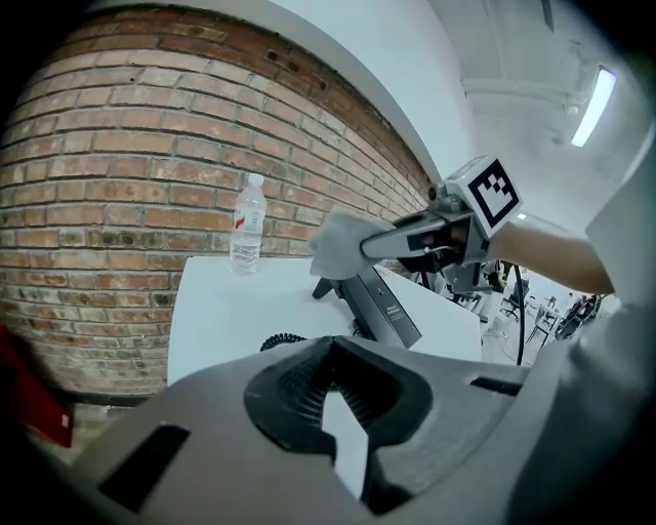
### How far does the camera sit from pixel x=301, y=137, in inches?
16 inches

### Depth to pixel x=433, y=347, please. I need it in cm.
26 centimeters

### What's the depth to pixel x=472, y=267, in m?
0.15 meters

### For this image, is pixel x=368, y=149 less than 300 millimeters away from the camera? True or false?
false

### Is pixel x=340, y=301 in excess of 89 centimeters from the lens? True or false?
false

